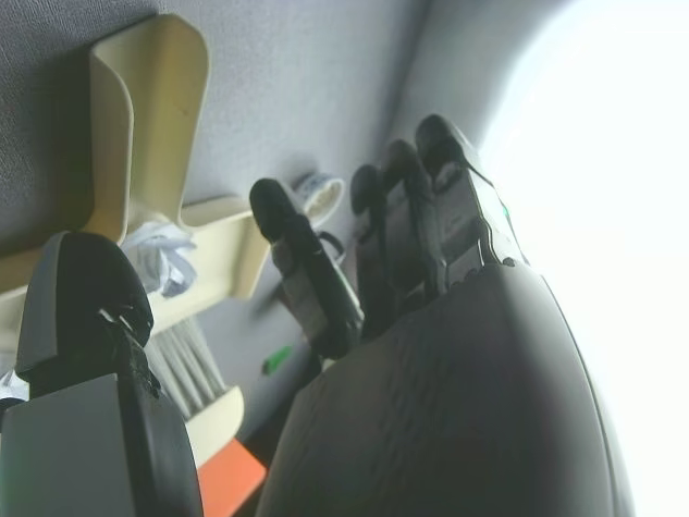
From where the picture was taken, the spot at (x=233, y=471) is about 366 mm away.
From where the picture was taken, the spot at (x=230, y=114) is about 173 mm away.
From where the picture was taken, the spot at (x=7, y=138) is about 112 mm away.
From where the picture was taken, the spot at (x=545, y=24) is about 210 mm away.
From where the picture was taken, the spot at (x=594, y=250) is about 273 mm away.
